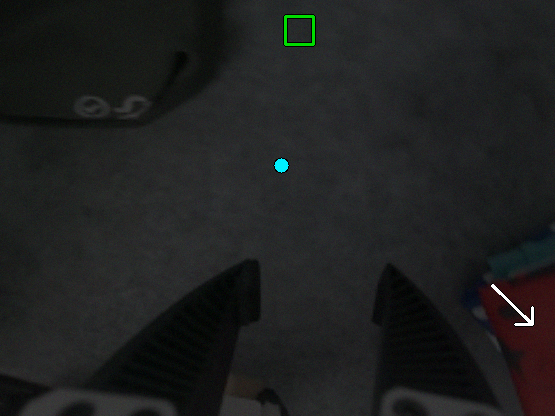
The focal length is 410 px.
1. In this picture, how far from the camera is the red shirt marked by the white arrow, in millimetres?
The depth of the red shirt marked by the white arrow is 201 millimeters.
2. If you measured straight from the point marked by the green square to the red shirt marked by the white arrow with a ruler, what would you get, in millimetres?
From the point marked by the green square to the red shirt marked by the white arrow it is 188 millimeters.
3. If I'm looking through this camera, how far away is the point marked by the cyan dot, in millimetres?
From the look of it, the point marked by the cyan dot is 235 millimeters from the camera.
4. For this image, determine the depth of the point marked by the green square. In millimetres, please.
The depth of the point marked by the green square is 214 millimeters.
